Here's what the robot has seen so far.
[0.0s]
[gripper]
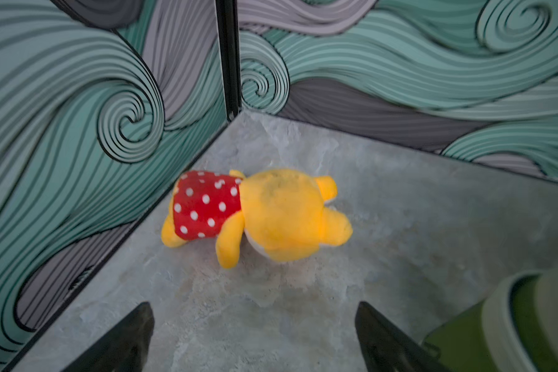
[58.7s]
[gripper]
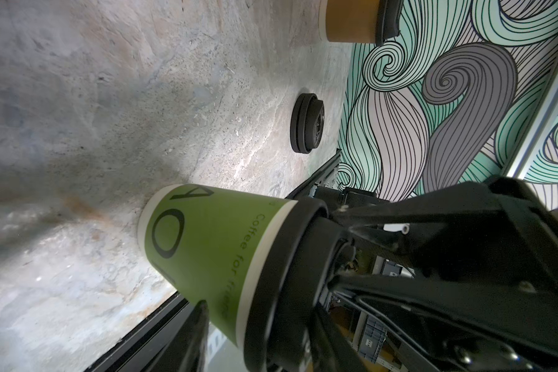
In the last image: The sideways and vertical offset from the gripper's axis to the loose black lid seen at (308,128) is 8.7 centimeters to the right and 2.3 centimeters up.
